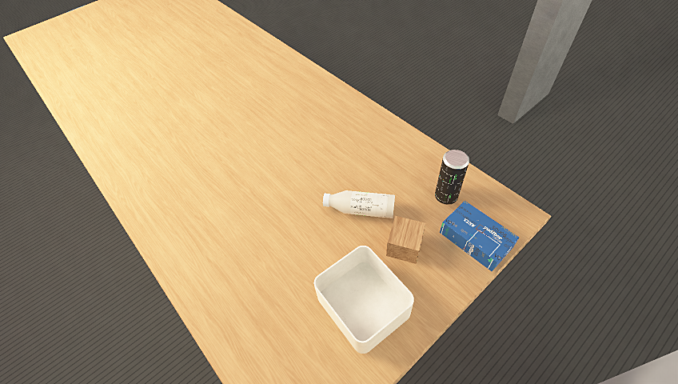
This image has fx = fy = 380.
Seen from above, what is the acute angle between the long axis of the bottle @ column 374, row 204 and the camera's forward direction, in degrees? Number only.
76
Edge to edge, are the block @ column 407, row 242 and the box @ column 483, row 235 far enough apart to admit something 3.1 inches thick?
No
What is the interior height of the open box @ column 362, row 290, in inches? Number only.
2.6
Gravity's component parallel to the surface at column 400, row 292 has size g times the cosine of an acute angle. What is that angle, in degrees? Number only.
1
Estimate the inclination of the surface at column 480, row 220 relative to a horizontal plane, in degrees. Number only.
0
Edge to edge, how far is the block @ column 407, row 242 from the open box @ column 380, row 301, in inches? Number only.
1.5
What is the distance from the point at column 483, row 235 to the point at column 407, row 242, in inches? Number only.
6.2
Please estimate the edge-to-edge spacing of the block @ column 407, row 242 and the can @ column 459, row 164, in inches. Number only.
3.9
